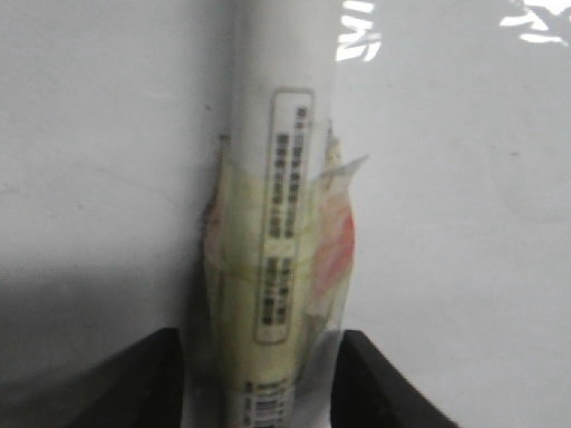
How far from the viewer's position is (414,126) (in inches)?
4.34

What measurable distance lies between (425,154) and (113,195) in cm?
6.2

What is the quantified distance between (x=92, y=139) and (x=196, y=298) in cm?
3.8

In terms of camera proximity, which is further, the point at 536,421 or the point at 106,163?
the point at 536,421

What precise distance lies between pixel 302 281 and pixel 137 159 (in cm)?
3.8

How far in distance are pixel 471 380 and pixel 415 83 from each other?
0.252 feet

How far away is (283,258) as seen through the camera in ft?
0.288

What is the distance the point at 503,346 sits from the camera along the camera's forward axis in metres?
0.138

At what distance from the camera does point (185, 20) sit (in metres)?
0.094

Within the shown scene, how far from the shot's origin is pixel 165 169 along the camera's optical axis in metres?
0.103

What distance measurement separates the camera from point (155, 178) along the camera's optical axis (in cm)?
10.3

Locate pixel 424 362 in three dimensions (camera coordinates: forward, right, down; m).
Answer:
(0.134, 0.033, 0.036)

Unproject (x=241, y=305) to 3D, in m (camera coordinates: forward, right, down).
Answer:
(0.091, -0.007, 0.015)

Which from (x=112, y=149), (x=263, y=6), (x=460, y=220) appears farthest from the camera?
(x=460, y=220)

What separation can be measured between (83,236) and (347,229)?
5.2 centimetres

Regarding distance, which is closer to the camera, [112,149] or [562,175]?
[112,149]

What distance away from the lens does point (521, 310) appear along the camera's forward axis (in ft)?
0.442

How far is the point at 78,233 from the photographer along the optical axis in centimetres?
10.4

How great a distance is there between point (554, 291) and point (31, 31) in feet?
0.410

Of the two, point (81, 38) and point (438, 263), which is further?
point (438, 263)

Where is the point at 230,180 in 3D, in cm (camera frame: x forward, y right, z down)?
(8.7, -0.9, -0.5)

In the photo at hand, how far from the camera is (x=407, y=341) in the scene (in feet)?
0.427

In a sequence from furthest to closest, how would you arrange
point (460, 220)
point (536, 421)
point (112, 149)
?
point (536, 421), point (460, 220), point (112, 149)
